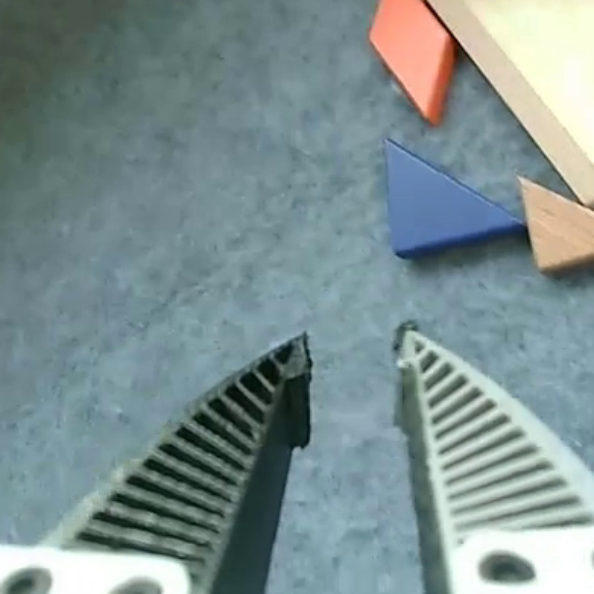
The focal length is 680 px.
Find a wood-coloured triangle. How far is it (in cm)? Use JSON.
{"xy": [578, 228], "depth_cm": 21.1}
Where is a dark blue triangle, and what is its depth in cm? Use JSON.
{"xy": [441, 207], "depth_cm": 23.8}
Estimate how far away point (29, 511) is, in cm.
32.6
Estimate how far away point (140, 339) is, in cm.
31.3
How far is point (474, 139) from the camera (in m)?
0.248
